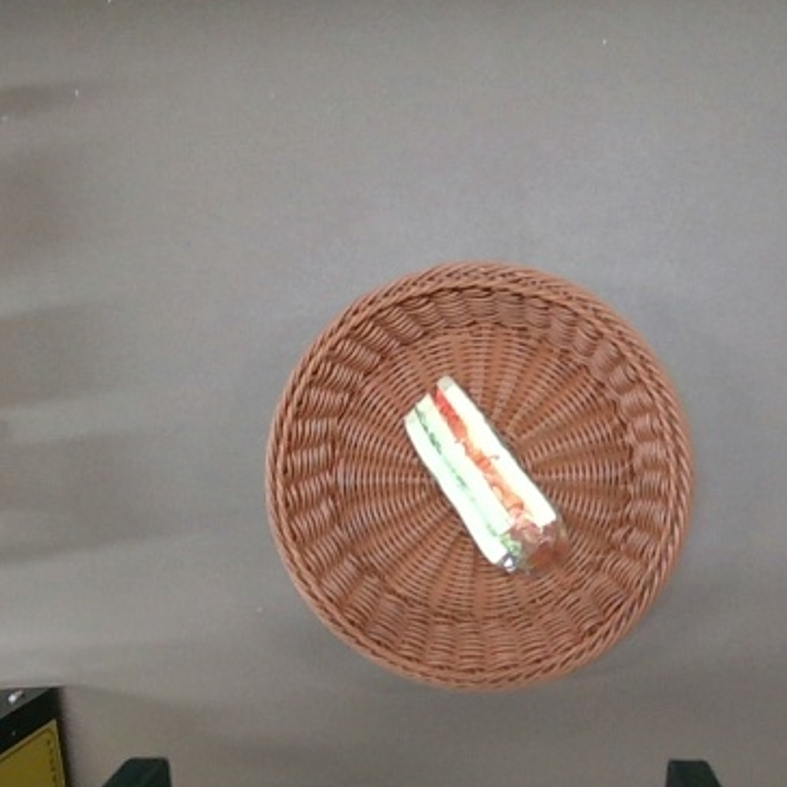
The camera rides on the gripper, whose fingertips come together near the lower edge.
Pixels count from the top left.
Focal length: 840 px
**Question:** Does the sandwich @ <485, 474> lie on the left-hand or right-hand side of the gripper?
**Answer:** Right

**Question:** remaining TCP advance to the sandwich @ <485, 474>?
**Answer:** Approx. 39.0 centimetres

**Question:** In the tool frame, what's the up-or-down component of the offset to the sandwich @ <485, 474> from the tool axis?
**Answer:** Up: 0.7 centimetres

